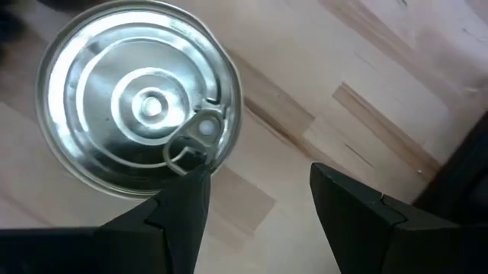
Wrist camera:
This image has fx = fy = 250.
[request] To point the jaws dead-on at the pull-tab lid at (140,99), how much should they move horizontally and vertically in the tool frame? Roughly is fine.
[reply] 7 cm left, 2 cm up
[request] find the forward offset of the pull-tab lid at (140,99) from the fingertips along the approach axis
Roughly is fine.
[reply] 4 cm
